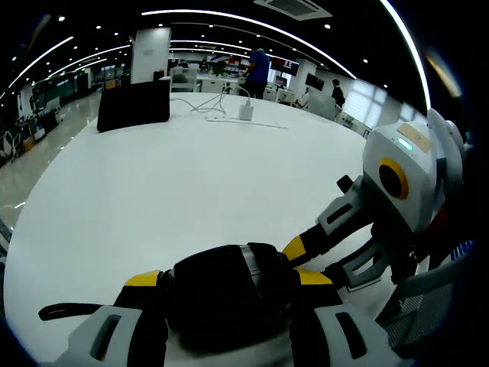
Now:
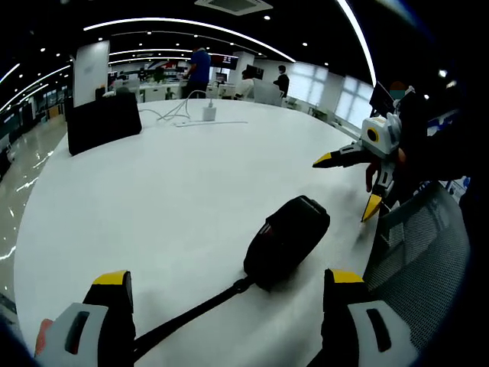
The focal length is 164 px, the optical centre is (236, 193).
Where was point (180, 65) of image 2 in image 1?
[243, 63]
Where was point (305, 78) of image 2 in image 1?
[364, 98]
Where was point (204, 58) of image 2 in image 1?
[263, 59]
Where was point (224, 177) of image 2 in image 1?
[224, 182]
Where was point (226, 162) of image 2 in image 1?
[236, 166]
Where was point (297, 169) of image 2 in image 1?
[320, 191]
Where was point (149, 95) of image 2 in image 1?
[206, 86]
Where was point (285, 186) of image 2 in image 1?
[293, 210]
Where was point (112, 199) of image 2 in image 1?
[110, 179]
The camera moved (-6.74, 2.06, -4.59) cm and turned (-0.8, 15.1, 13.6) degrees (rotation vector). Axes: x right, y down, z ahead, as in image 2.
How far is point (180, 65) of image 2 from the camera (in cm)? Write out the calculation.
Same point in image 1: (243, 63)
Lens distortion: too large to triangulate
Depth ≈ 406.1 cm
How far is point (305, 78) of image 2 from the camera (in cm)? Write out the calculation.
Same point in image 1: (364, 98)
Lens distortion: too large to triangulate
Depth ≈ 450.6 cm
